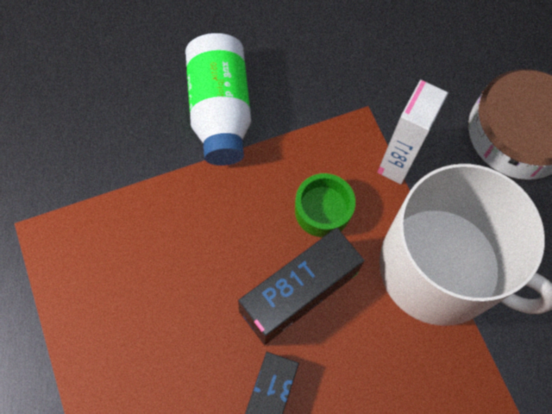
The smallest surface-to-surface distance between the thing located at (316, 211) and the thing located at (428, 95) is 3 cm.
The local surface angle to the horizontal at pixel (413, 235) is 0°.
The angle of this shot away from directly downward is 21°.
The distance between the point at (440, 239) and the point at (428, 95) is 12 cm.
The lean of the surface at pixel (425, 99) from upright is 90°.
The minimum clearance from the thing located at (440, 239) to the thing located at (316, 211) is 3 cm.
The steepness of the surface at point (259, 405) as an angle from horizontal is 0°.
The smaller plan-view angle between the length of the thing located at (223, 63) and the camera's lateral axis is 84°.
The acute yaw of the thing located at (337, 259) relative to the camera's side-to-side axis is 38°.
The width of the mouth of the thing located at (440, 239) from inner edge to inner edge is 9 cm.
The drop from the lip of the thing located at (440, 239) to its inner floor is 8 cm.
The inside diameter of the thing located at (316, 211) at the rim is 4 cm.
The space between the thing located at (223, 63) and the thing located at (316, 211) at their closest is 5 cm.
